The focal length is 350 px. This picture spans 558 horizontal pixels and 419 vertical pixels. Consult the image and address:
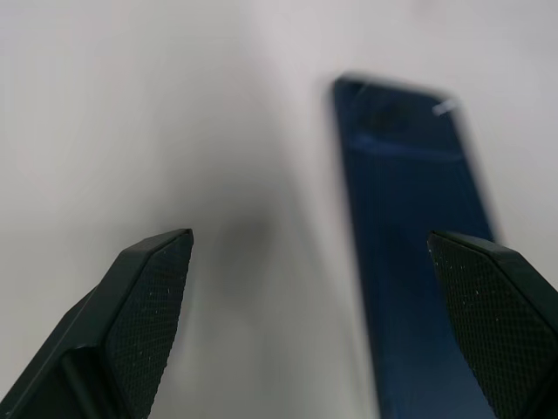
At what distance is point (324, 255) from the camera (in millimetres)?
136

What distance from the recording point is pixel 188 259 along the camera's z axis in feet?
0.314

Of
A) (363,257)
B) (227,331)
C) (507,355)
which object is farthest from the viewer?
(363,257)

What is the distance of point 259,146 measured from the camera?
0.149 meters

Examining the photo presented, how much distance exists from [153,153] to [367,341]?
0.357 feet

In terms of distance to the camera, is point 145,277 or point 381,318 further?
point 381,318

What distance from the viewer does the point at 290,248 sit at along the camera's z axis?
13.3 cm

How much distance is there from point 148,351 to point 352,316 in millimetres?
84

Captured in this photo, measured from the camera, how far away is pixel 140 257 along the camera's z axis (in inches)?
2.84

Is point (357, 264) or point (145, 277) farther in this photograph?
point (357, 264)

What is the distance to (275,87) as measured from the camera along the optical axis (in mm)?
165

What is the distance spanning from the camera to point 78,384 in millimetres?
56

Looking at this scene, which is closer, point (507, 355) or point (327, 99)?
point (507, 355)

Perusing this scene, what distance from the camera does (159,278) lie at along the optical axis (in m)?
0.075

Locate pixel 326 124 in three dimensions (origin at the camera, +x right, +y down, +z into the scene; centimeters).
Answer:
(2.3, -4.2, 16.4)

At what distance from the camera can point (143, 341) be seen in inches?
2.63

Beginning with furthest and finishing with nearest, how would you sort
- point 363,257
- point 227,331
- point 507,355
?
point 363,257
point 227,331
point 507,355

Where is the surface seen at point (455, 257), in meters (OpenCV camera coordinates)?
(0.045, 0.012, 0.086)

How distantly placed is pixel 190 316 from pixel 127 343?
0.044 metres

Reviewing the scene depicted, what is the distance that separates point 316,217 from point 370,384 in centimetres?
6.6

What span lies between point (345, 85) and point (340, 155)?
0.044m

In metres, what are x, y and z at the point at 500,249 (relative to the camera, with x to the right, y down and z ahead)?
(0.051, 0.009, 0.077)
